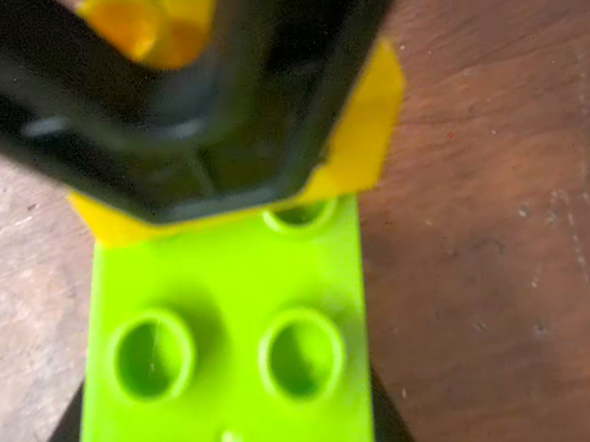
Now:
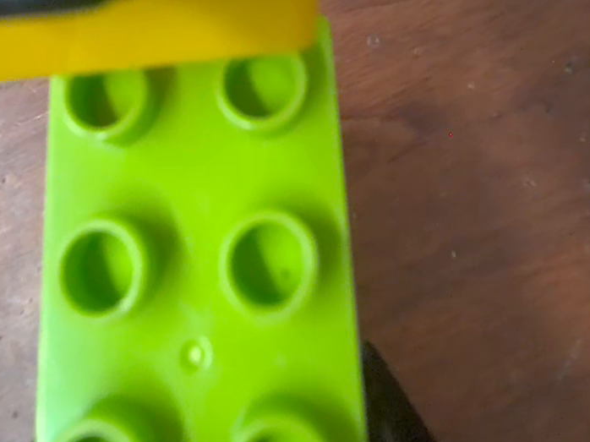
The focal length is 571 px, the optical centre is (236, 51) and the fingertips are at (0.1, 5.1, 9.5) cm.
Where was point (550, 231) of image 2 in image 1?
[498, 376]
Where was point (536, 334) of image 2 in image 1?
out of view
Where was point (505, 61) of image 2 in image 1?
[462, 199]
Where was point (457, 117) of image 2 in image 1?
[414, 253]
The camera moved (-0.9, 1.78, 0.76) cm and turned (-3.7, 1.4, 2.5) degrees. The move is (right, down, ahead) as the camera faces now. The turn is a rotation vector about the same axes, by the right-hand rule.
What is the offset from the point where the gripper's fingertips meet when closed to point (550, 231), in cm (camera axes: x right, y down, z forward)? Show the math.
Same point in image 1: (498, 376)
Lens distortion: small, but non-square pixels can throw off triangulation
Estimated depth ≈ 10.9 cm
Right of the camera ≈ 6.0 cm
Down from the camera ≈ 3.2 cm
From the fingertips = (right, down, depth) - fingertips = (6.0, 3.2, 10.9) - (0.1, 5.1, 9.5) = (5.9, -1.9, 1.4) cm
Between the fingers? no
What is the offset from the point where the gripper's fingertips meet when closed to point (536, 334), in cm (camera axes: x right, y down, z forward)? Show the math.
Same point in image 1: out of view, so can't triangulate
Estimated depth ≈ 10.5 cm
Right of the camera ≈ 5.5 cm
Down from the camera ≈ 4.9 cm
From the fingertips = (right, down, depth) - fingertips = (5.5, 4.9, 10.5) - (0.1, 5.1, 9.5) = (5.4, -0.2, 1.0) cm
Between the fingers? no
